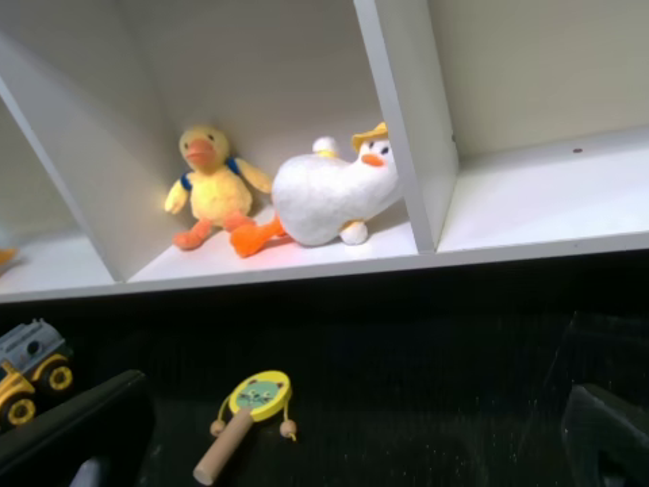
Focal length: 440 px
depth to point <598, 98> - 0.397 m
depth to point <308, 337> - 0.423 m
depth to point <129, 161> - 0.480 m
depth to point <564, 190> - 0.336 m
depth to point <25, 241> - 0.784 m
depth to point <306, 425> - 0.325 m
